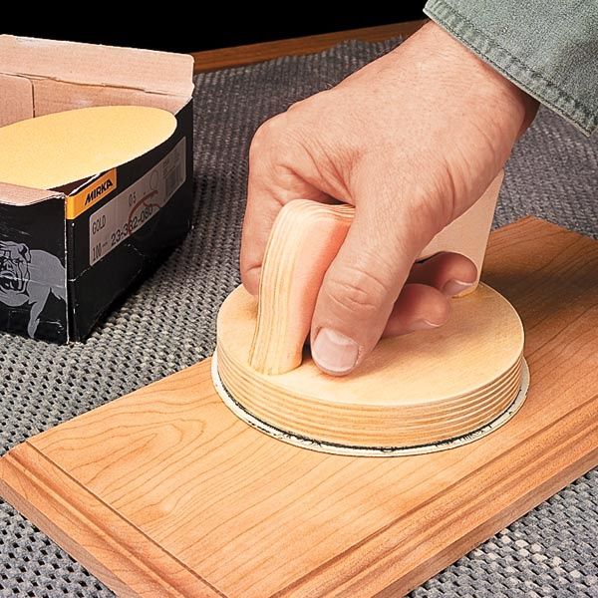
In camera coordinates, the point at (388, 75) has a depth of 755 mm.
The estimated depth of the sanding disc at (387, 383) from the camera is 758 mm.
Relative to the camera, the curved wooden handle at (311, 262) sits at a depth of 749 mm.
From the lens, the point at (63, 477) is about 728 mm away.
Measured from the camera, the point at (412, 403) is 742 mm away.
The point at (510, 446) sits 760 mm from the camera.
